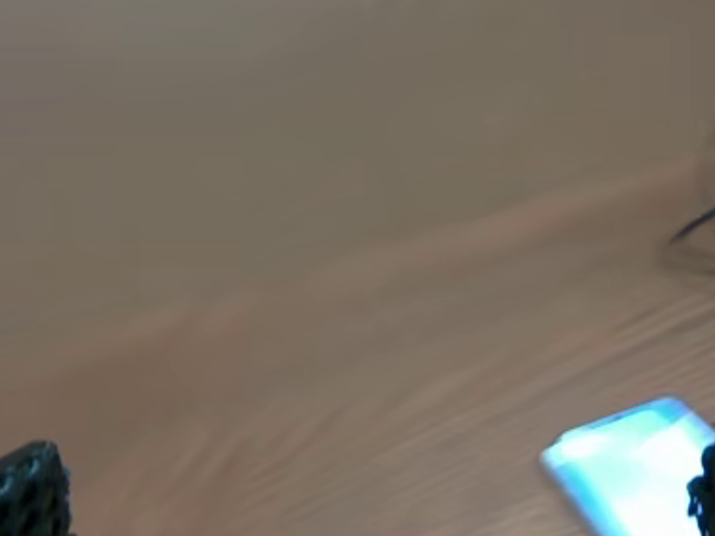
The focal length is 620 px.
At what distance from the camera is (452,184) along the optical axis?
0.650 metres

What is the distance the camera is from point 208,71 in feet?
1.811

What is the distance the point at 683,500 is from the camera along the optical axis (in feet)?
0.949

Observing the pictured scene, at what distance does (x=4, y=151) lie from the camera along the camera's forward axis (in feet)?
1.774

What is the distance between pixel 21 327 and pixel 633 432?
0.548 meters

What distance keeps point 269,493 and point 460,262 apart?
282 mm

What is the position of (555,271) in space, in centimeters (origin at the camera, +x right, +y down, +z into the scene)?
(16.5, 0.3, 51.4)

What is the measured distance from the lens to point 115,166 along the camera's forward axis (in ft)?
1.860

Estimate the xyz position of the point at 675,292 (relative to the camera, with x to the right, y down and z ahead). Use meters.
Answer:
(0.233, 0.018, 0.449)

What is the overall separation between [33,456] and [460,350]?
0.383 meters

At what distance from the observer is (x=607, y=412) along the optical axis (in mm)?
361

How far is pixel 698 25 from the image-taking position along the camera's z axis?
0.643m

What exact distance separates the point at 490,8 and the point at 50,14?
39.2 cm

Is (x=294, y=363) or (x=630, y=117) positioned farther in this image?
(x=630, y=117)

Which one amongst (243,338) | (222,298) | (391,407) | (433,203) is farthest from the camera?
(433,203)

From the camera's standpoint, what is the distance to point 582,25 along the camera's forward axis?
0.614 m

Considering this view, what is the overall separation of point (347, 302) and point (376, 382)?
122 millimetres

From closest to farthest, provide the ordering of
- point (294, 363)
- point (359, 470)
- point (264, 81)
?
point (359, 470) → point (294, 363) → point (264, 81)

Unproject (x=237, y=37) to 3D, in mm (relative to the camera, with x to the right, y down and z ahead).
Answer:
(-106, -205, 547)

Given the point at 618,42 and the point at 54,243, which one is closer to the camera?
the point at 54,243

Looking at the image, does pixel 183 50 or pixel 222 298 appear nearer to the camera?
pixel 183 50

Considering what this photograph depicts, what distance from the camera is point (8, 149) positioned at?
541mm

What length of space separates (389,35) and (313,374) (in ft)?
1.065
